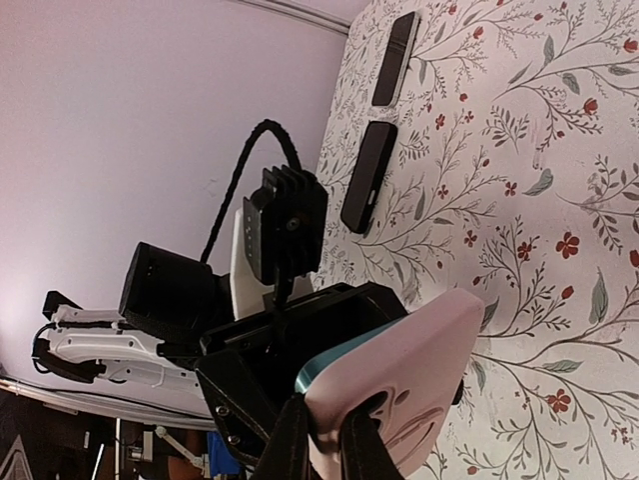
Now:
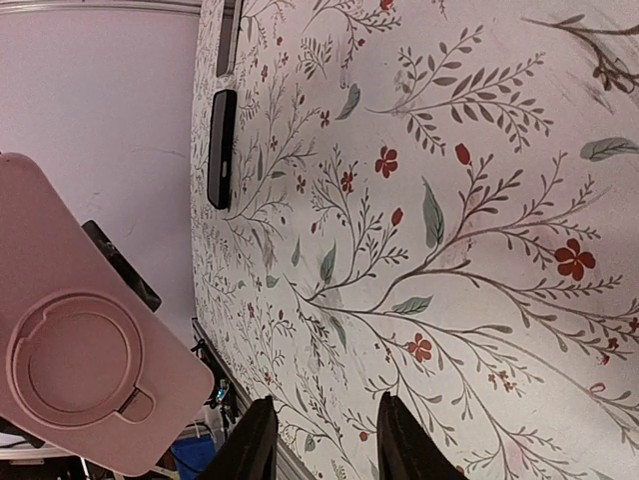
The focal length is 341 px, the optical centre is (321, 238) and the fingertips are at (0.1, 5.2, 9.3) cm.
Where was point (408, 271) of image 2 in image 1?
[567, 338]
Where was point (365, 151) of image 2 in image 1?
[549, 230]
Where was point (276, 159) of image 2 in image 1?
[443, 207]
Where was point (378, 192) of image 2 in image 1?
[555, 268]
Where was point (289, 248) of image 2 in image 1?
[440, 291]
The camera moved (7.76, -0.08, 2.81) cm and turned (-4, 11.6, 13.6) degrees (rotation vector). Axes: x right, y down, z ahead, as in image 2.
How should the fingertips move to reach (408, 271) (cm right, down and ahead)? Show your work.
Same point in image 1: (567, 338)
Lens distortion: too large to triangulate
Depth ≈ 16.4 cm
Right of the camera = (x − centre x) × depth / focal length = (408 − 321) × 16.4 / 341 = 4.2 cm
Down from the camera = (y − centre y) × depth / focal length = (271 − 238) × 16.4 / 341 = 1.6 cm
Offset = (right, down, depth) − fingertips = (4.2, 1.6, 16.4) − (0.1, 5.2, 9.3) = (4.1, -3.6, 7.1) cm
Would the fingertips close on that exact spot? no
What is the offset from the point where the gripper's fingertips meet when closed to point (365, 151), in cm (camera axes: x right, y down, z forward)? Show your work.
Same point in image 1: (549, 230)
Lens distortion: too large to triangulate
Depth ≈ 18.5 cm
Right of the camera = (x − centre x) × depth / focal length = (365 − 321) × 18.5 / 341 = 2.4 cm
Down from the camera = (y − centre y) × depth / focal length = (151 − 238) × 18.5 / 341 = -4.7 cm
Offset = (right, down, depth) − fingertips = (2.4, -4.7, 18.5) − (0.1, 5.2, 9.3) = (2.3, -9.9, 9.2) cm
Would the fingertips close on that exact spot? no
